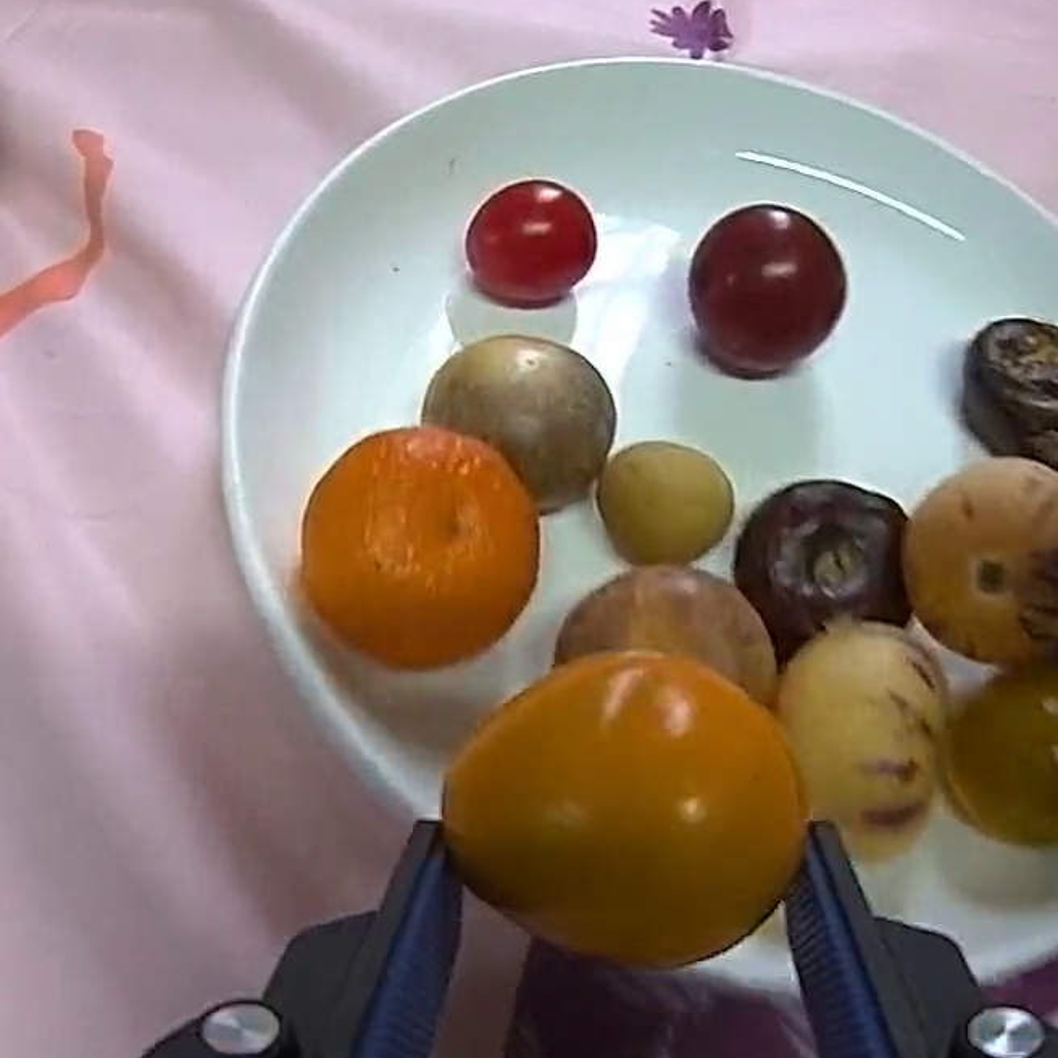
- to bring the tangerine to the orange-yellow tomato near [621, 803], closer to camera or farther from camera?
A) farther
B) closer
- B
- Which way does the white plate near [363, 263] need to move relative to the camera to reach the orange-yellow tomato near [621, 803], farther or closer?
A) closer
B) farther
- A
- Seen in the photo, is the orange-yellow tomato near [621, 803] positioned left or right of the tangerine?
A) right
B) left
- A
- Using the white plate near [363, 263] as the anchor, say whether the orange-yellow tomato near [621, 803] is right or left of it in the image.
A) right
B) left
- A
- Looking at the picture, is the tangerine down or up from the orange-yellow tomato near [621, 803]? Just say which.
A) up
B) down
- A
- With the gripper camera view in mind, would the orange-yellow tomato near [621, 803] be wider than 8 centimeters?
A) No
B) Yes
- A
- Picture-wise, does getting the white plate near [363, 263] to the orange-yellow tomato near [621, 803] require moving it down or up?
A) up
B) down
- B
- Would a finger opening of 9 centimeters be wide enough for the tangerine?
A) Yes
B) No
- A
